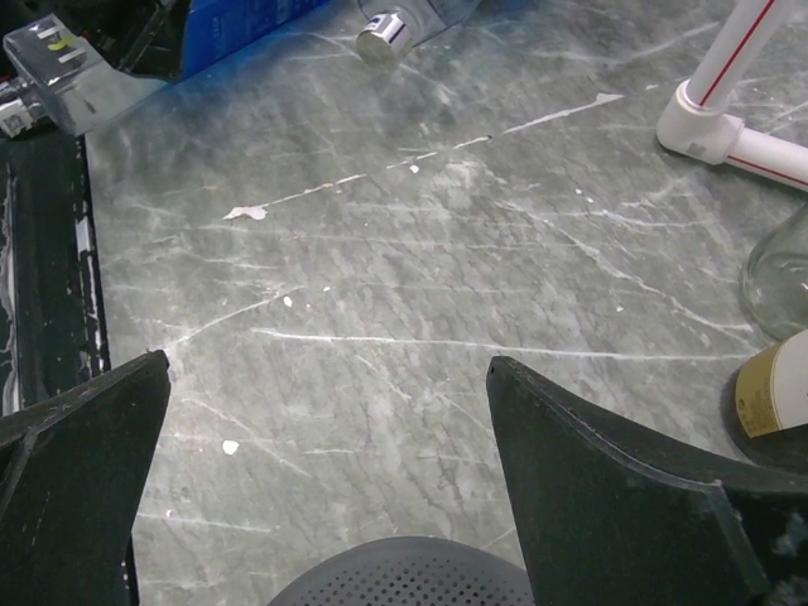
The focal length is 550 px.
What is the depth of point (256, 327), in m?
0.387
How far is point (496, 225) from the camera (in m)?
0.398
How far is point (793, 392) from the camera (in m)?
0.266
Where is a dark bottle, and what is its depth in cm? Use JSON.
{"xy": [798, 390], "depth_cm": 26.2}
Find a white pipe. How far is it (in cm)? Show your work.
Location: (712, 76)
Endpoints: (719, 35), (753, 59)
Apparent size = sqrt((753 - 719)^2 + (59 - 35)^2) = 42 px
True size: about 2.4 cm
Depth = focal length * true size / apparent size = 550 * 2.4 / 42 = 31.4 cm
